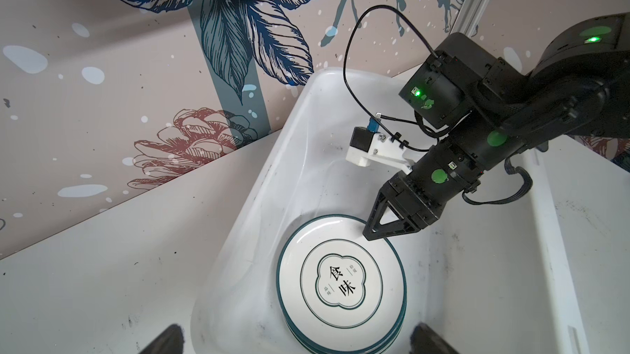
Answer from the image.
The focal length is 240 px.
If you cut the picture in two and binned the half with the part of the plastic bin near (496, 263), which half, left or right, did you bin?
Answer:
right
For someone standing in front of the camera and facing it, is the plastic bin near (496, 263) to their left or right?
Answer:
left
